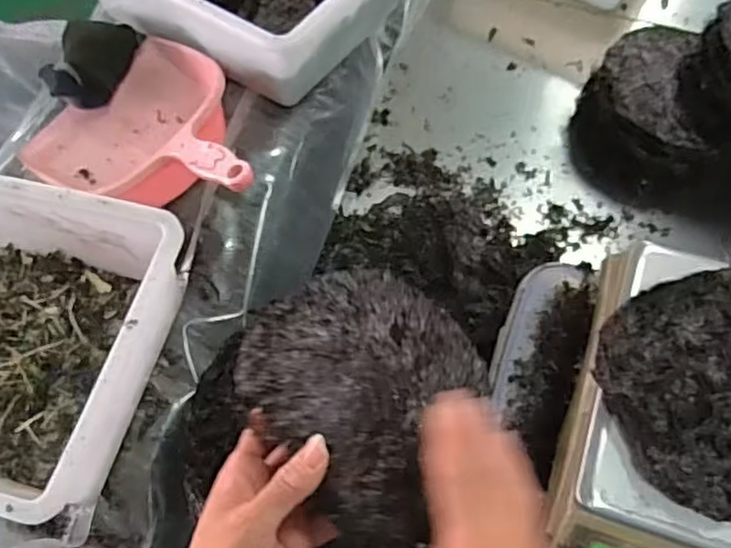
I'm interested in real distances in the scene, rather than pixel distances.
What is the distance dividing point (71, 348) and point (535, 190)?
0.61m

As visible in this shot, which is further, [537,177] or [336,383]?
[537,177]

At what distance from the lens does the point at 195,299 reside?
2.170 feet

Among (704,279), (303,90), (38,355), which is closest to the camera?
(704,279)

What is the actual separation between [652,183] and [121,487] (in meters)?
0.74

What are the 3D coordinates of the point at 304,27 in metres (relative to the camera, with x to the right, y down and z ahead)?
(-0.065, -0.246, 0.678)

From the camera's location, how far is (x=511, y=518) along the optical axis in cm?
37.4

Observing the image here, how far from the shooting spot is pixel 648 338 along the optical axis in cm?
52.6

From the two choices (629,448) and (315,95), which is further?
(315,95)

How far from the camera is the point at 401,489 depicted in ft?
1.34

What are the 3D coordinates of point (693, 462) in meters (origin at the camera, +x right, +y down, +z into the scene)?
(0.238, 0.140, 0.491)

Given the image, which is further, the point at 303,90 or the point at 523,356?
the point at 303,90

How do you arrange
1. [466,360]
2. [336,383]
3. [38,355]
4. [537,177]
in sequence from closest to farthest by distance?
[336,383] → [466,360] → [38,355] → [537,177]

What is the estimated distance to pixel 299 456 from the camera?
1.175ft

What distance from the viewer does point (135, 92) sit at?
77.0 cm

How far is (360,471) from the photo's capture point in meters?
0.40

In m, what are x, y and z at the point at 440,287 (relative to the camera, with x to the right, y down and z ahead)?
(0.087, 0.019, 0.798)

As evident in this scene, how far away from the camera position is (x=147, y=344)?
57.6 cm

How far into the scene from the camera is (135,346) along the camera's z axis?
21.39 inches

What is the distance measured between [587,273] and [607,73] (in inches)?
12.87

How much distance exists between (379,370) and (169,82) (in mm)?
502

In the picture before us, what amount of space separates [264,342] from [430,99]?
64.2 centimetres

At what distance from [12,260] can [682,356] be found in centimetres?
64.7
